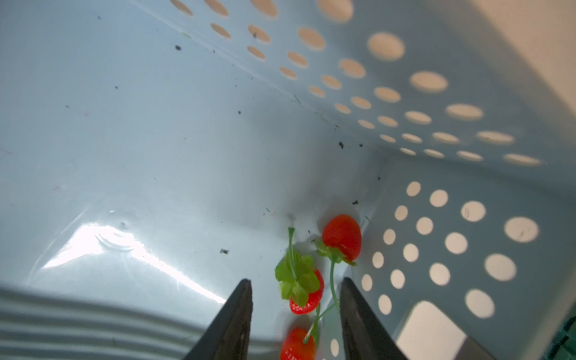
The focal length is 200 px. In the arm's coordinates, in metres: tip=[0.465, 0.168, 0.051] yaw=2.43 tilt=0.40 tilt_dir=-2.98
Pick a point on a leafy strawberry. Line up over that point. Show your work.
Leafy strawberry: at (304, 295)
Spot straight below the gripper: (275, 254)
Offset right in the image ≈ 0.014 m
Offset up in the image ≈ -0.018 m
Image right, in the arm's axes = (cos(yaw), sin(yaw)) = (cos(2.43), sin(2.43)) = (-0.757, 0.653)
Image up, in the arm's axes = (-sin(yaw), cos(yaw)) = (-0.653, -0.757)
Move = offset right × image right + offset up × image up = 0.014 × (-0.757, 0.653) + (-0.018) × (-0.653, -0.757) = (0.001, 0.023) m
Target = tip + move = (0.465, 0.168) + (0.001, 0.023) = (0.466, 0.191) m
Distance to move = √(0.001² + 0.023²) = 0.023 m
Lined up before the move (within 0.02 m)? 0.023 ≥ 0.02, so no
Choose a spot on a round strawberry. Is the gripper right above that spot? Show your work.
Round strawberry: at (341, 236)
Spot straight below the gripper: (275, 254)
Offset right in the image ≈ 0.041 m
Offset up in the image ≈ 0.010 m
Image right, in the arm's axes = (cos(yaw), sin(yaw)) = (cos(2.43), sin(2.43)) = (-0.757, 0.653)
Image up, in the arm's axes = (-sin(yaw), cos(yaw)) = (-0.653, -0.757)
Move = offset right × image right + offset up × image up = 0.041 × (-0.757, 0.653) + 0.010 × (-0.653, -0.757) = (-0.038, 0.019) m
Target = tip + move = (0.465, 0.168) + (-0.038, 0.019) = (0.427, 0.187) m
Distance to move = √((-0.038)² + 0.019²) = 0.042 m
Lined up (within 0.02 m)? 0.042 ≥ 0.02, so no
